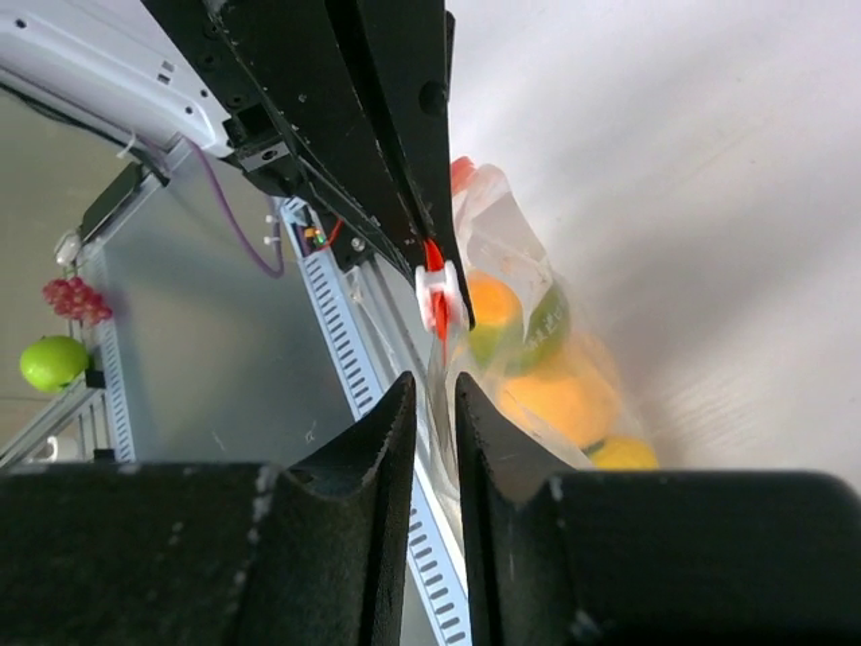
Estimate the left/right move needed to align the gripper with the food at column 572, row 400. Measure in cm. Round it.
Close to 9 cm right.
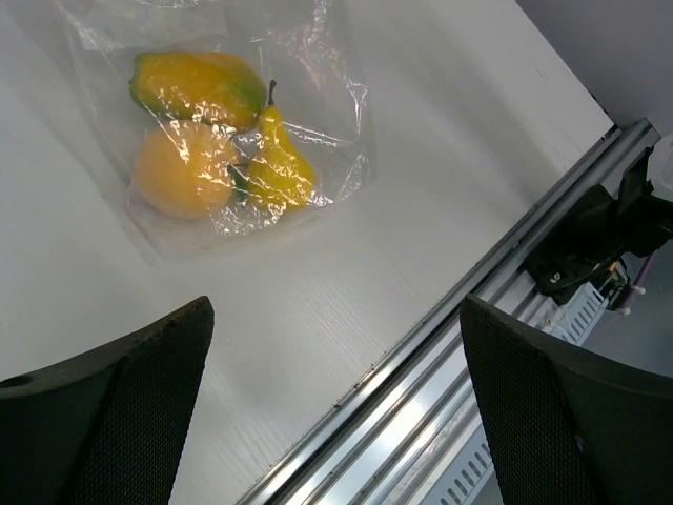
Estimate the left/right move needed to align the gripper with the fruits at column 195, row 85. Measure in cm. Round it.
Close to 12 cm left.
